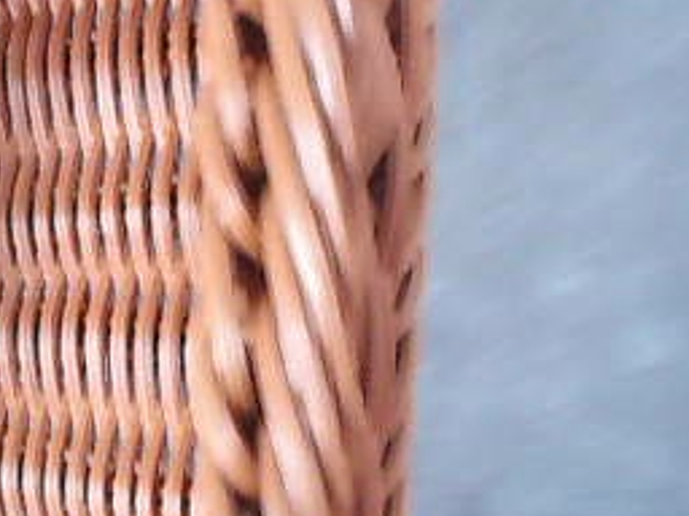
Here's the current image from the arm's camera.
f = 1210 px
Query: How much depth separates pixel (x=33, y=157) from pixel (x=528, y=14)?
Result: 8.7 centimeters
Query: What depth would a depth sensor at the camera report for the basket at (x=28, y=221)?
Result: 21.8 centimeters
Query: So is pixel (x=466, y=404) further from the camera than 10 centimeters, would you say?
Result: yes
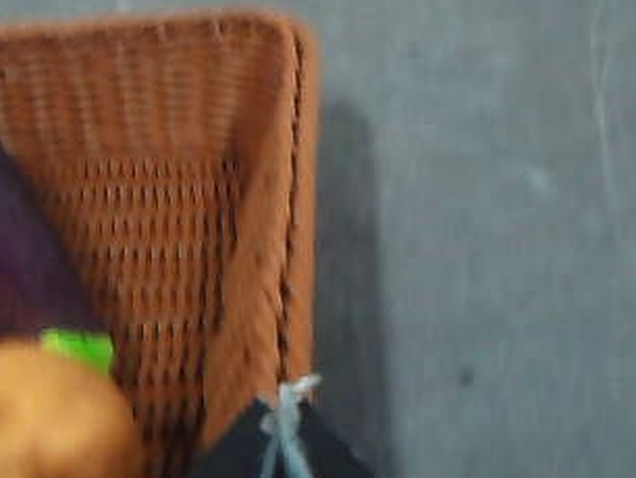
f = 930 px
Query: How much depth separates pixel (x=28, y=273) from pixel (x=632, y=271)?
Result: 5.4 centimeters
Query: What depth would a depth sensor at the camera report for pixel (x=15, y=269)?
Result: 28.3 centimeters
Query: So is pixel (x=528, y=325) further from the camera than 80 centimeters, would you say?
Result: no
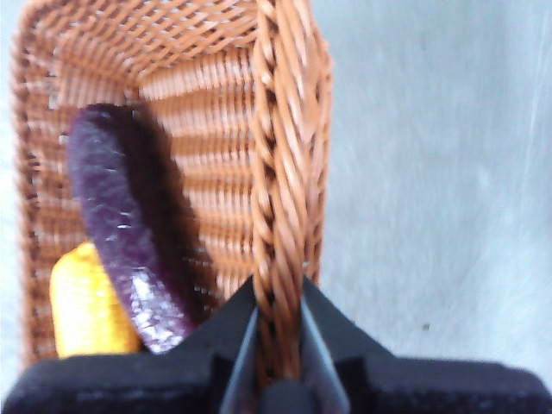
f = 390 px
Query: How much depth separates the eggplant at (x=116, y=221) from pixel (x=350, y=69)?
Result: 16.9 centimeters
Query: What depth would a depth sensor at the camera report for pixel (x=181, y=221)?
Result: 21.9 centimeters
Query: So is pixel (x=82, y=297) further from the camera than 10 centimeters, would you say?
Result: yes
